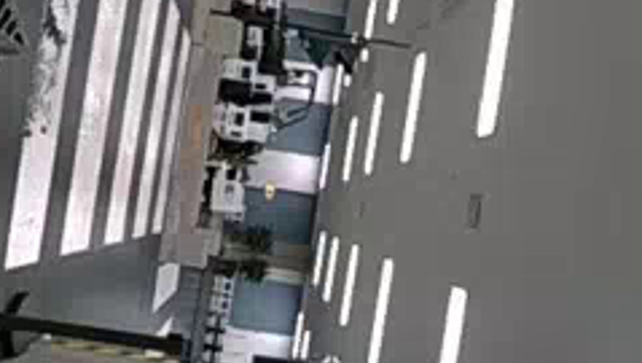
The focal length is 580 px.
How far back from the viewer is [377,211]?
813.6cm

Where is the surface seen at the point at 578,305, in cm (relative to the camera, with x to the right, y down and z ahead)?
(123.8, 60.8, 300.9)

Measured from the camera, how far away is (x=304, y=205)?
13.84 meters

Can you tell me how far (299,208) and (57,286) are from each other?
1066.3 centimetres

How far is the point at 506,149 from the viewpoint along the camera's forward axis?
4.27m

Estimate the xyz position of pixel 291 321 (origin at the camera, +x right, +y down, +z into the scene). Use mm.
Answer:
(-732, 3332, 13756)

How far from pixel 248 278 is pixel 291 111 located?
4022 millimetres

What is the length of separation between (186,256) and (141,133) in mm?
2993

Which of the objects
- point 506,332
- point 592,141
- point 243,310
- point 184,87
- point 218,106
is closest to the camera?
point 592,141

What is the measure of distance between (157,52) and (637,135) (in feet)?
11.96

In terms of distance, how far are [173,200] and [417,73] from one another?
131.86 inches

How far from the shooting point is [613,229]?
113.09 inches

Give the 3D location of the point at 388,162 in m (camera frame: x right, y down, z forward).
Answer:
(0.847, -0.240, 7.908)

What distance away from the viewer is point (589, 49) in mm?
3463

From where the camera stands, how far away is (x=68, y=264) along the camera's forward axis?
3.38 metres

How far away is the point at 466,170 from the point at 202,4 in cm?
359.0

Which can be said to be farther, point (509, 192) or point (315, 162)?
point (315, 162)

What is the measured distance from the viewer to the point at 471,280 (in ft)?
14.42

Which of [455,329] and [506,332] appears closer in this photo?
[506,332]

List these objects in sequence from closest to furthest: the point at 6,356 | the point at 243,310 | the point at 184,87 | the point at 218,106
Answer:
the point at 6,356
the point at 184,87
the point at 218,106
the point at 243,310

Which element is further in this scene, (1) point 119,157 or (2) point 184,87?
(2) point 184,87

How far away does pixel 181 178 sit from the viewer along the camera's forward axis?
289.02 inches

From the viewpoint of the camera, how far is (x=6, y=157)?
7.643 ft
